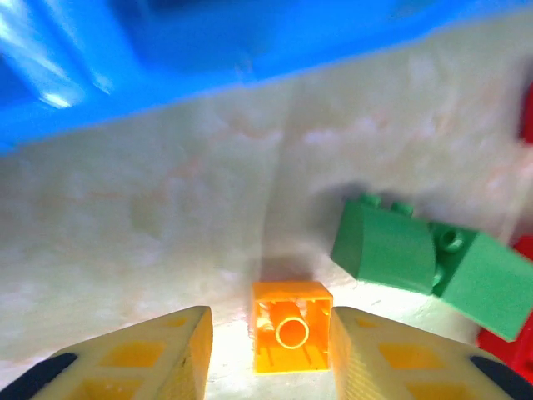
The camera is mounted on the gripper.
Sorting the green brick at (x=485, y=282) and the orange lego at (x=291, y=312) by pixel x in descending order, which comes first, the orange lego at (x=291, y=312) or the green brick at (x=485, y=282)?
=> the green brick
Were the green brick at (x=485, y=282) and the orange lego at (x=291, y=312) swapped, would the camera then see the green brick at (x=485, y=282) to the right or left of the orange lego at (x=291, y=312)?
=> left
